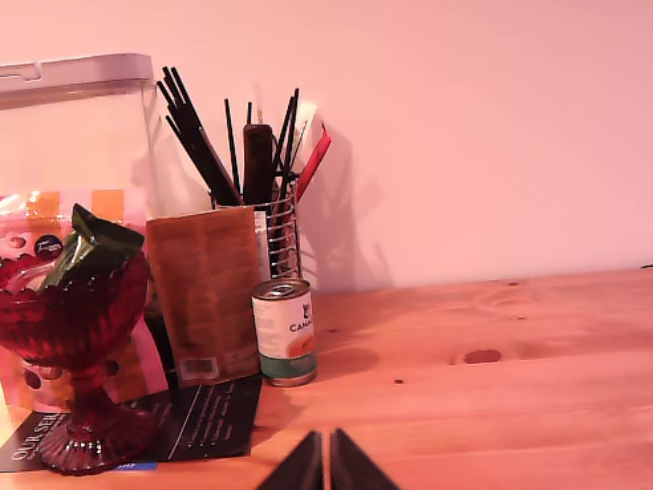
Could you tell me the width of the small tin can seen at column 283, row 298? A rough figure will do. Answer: Approx. 5 centimeters.
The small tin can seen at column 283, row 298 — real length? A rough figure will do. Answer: Approx. 10 centimeters.
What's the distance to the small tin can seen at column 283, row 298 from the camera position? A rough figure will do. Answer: Approx. 52 centimeters.
